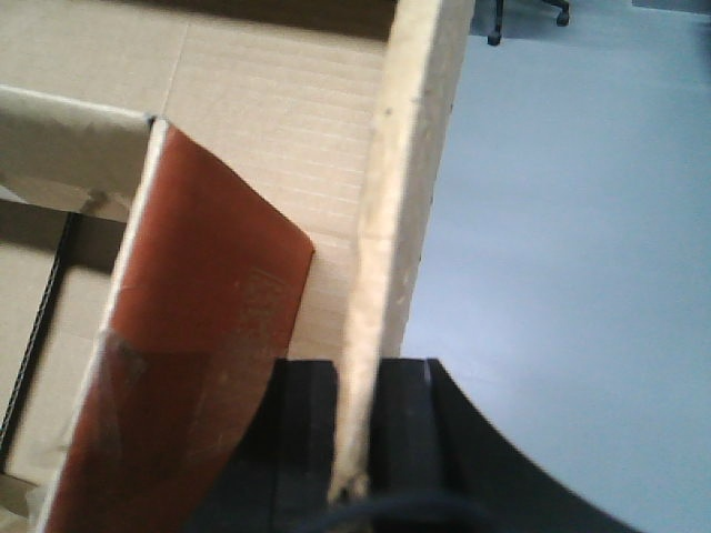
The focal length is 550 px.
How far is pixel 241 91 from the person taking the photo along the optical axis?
30.3 centimetres

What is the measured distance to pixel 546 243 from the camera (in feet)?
3.626

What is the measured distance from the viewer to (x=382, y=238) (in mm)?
118

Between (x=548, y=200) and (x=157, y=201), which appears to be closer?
(x=157, y=201)

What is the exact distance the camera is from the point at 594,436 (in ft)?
3.394

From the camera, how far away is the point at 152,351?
0.156 m

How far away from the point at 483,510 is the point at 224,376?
6.14 inches

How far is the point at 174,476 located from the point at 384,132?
0.465 feet

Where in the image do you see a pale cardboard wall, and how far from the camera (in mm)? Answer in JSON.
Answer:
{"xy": [407, 167], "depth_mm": 123}

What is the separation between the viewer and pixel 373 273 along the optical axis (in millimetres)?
117

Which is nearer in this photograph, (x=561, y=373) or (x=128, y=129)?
(x=128, y=129)

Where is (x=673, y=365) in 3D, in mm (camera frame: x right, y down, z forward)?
(595, 224, 1050)

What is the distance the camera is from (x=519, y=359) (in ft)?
3.499

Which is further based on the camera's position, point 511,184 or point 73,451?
point 511,184

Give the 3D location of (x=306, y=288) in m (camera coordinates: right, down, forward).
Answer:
(-0.026, 0.021, 0.278)

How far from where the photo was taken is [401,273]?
136 mm

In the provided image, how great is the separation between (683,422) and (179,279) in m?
1.135
